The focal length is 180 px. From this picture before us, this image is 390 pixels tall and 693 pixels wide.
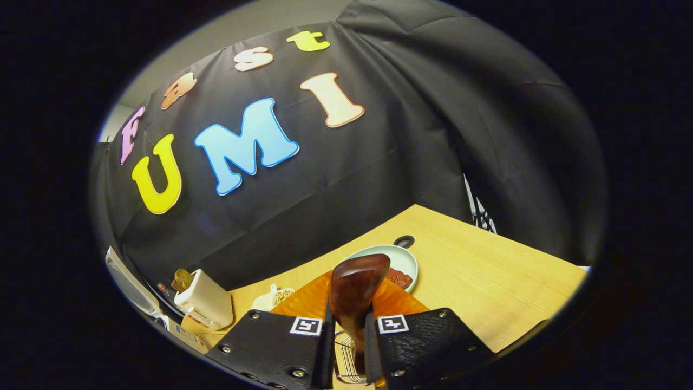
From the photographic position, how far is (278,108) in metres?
0.495

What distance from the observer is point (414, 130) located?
1.873ft

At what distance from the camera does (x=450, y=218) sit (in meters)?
0.387

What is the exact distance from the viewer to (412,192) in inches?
25.70

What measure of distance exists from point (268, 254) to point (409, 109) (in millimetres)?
808

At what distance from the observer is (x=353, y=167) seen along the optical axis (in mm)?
585

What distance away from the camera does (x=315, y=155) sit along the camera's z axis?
552 millimetres

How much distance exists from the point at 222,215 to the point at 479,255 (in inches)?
28.48

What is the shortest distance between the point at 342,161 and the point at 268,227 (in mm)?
359

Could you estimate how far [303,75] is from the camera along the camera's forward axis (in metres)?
0.495

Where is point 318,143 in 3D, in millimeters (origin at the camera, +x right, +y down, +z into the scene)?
(-100, -210, 549)

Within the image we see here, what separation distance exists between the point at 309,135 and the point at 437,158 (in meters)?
0.467

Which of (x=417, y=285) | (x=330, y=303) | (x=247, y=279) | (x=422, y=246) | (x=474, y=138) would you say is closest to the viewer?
(x=330, y=303)

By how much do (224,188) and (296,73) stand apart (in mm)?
558

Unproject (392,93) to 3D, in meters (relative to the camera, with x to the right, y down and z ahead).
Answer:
(0.175, -0.474, 0.554)

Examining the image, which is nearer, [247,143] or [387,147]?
[247,143]

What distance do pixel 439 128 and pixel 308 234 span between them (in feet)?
2.141

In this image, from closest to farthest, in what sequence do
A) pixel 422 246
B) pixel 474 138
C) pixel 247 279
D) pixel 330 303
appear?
pixel 330 303 < pixel 422 246 < pixel 474 138 < pixel 247 279

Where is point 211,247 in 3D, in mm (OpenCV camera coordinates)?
(-514, 204, 483)

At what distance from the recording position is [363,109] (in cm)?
56.4

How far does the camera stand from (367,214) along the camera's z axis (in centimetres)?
62.8
